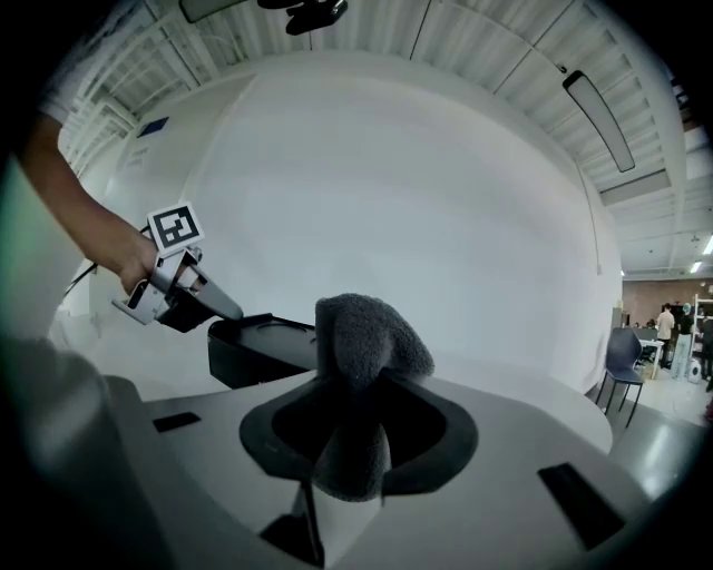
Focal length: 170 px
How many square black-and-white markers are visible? There is one square black-and-white marker.
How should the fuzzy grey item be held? Grip a thick fold of it firmly between the jaws, since it is soft and could slip or droop.
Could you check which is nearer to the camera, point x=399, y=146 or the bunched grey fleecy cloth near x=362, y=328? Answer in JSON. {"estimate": "bunched grey fleecy cloth near x=362, y=328"}
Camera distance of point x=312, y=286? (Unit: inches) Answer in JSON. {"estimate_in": 21.2}
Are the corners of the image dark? Yes, the corners fade to black around the wide, curved view.
